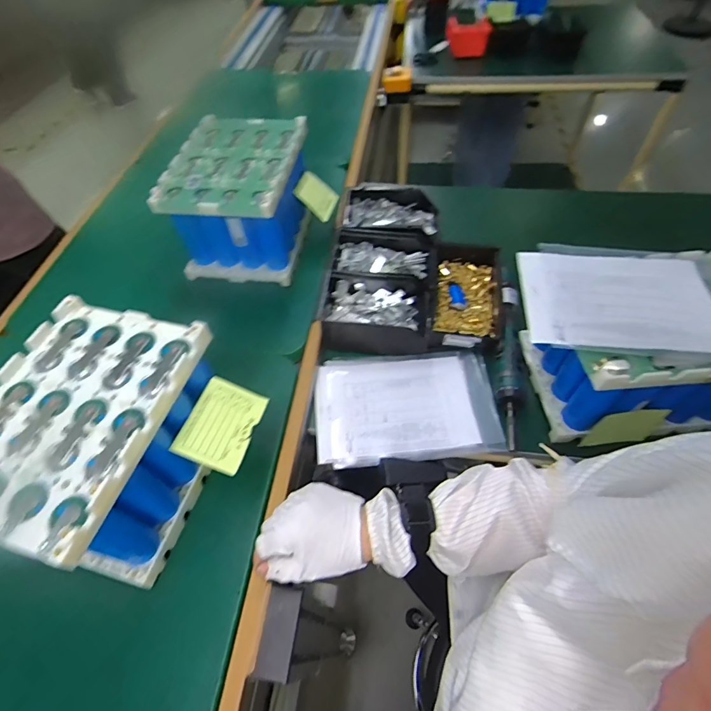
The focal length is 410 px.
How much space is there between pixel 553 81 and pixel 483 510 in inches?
48.14

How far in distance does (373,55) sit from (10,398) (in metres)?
1.312

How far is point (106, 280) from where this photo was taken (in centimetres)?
85.8

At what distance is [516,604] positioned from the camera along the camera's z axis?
0.297 metres

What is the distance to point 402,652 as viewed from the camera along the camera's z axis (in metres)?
1.071

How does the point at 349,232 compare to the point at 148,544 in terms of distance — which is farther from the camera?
the point at 349,232

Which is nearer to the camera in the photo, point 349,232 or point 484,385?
point 484,385

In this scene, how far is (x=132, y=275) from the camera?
0.890m

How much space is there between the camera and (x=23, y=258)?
1.088 meters

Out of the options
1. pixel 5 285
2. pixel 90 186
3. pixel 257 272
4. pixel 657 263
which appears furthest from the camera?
pixel 90 186

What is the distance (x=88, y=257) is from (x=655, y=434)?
3.408 feet

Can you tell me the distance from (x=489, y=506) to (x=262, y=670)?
271 mm

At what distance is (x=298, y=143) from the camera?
64.2cm

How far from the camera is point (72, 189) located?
2023mm

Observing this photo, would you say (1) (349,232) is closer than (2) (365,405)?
No

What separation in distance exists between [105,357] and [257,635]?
0.321 m

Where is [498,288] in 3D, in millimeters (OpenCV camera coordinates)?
(230, -108, 659)

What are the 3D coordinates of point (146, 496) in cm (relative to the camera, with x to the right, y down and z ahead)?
(-21.1, 14.2, 41.3)

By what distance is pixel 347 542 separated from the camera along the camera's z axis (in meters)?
0.410

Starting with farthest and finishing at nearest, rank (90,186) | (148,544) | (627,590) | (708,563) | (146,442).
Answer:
(90,186)
(148,544)
(146,442)
(627,590)
(708,563)

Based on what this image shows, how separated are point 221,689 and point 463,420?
1.310ft

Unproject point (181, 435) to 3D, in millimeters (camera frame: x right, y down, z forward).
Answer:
(-182, 84, 430)

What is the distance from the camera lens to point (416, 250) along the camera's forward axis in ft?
2.322
